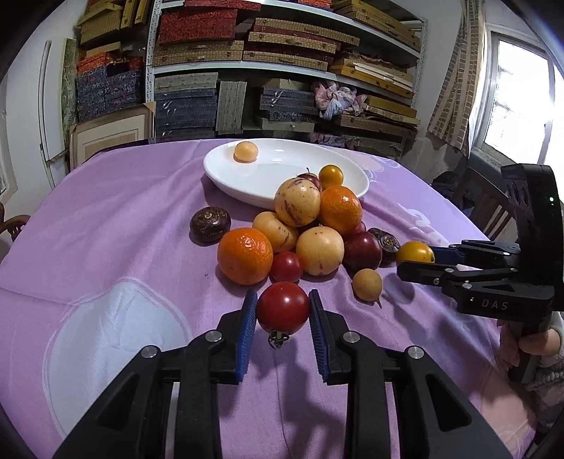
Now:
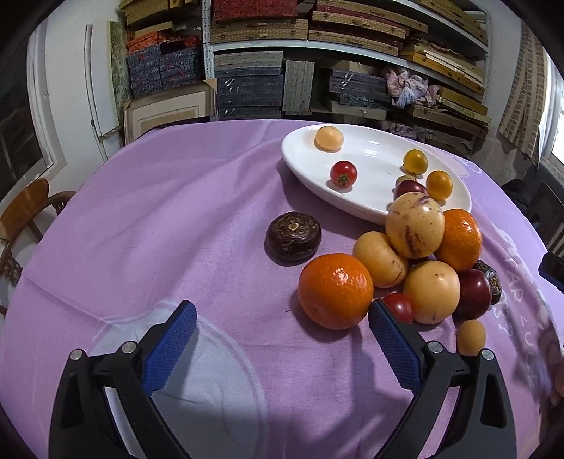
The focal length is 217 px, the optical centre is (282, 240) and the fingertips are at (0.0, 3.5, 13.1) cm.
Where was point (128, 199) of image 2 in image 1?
[83, 211]
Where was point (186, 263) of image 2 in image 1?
[133, 251]
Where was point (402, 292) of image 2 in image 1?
[295, 253]
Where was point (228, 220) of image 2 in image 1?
[163, 218]
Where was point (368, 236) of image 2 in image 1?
[261, 214]
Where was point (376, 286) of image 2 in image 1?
[275, 251]
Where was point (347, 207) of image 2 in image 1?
[251, 199]
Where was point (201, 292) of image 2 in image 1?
[144, 269]
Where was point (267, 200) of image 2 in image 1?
[191, 202]
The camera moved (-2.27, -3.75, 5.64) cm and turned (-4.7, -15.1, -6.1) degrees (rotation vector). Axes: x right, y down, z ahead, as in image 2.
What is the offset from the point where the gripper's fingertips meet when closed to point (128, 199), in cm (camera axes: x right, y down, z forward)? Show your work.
Same point in image 1: (83, 211)
Lens distortion: too large to triangulate
Depth ≈ 23.6 cm
Right of the camera ≈ -21.0 cm
Down from the camera ≈ -5.6 cm
From the fingertips = (right, down, depth) - fingertips = (-21.0, -5.6, 23.6) - (0.0, 3.5, 13.1) = (-21.0, -9.1, 10.5) cm
Would closing now pinch that exact spot? no
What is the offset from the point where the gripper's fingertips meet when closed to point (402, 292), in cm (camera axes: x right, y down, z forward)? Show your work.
Same point in image 1: (295, 253)
Lens distortion: too large to triangulate
Depth ≈ 14.2 cm
Right of the camera ≈ 9.0 cm
Down from the camera ≈ 3.9 cm
From the fingertips = (right, down, depth) - fingertips = (9.0, 3.9, 14.2) - (0.0, 3.5, 13.1) = (9.0, 0.4, 1.1) cm
Would closing now pinch that exact spot? no
